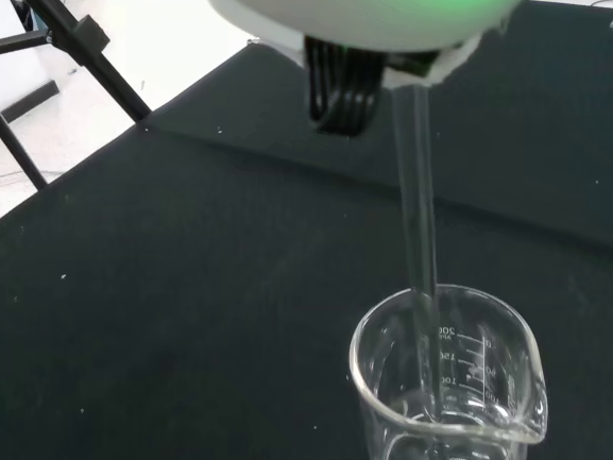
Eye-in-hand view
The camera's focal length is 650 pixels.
what depth is pixel (40, 60) at
Reply in plain English. The depth is 251.9 centimetres.
what depth is pixel (592, 129) at
Reply in plain English. The depth is 49.0 centimetres.
what depth is pixel (582, 16) at
Reply in plain English. The depth is 62.7 centimetres.
what depth is pixel (348, 255) at
Reply in plain English. The depth is 42.7 centimetres.
what depth is pixel (389, 265) at
Reply in plain English. The depth is 41.4 centimetres.
what depth is pixel (80, 149) at
Reply in plain English. The depth is 210.5 centimetres.
